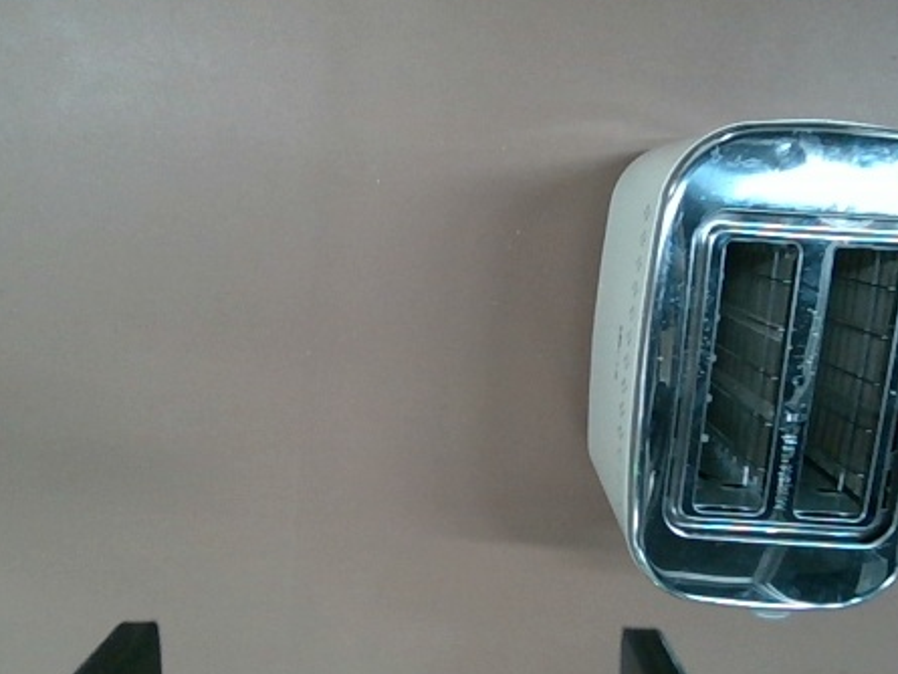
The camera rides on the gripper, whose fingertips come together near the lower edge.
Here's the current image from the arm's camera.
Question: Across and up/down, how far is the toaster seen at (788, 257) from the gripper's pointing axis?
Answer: 18.2 centimeters to the right; 8.5 centimeters up

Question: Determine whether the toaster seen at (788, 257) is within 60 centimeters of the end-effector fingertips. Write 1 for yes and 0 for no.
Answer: 1

